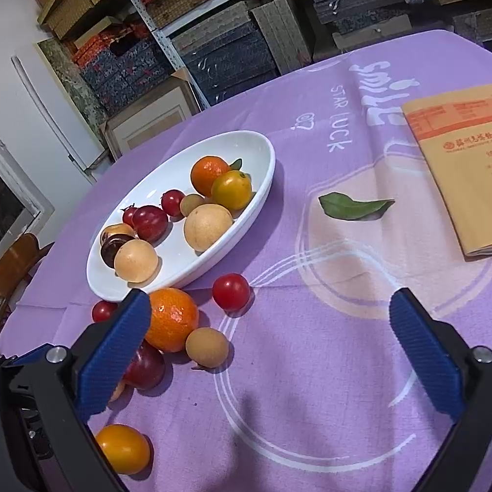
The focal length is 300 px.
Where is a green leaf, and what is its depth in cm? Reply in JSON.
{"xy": [337, 206], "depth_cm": 23.3}
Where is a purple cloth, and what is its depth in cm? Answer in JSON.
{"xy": [318, 424], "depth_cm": 12.8}
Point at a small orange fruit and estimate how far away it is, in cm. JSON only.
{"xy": [175, 311], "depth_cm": 18.8}
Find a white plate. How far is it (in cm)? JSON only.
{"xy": [98, 276], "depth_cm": 29.0}
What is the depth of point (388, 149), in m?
0.26
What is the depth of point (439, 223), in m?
0.18
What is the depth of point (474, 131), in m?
0.22
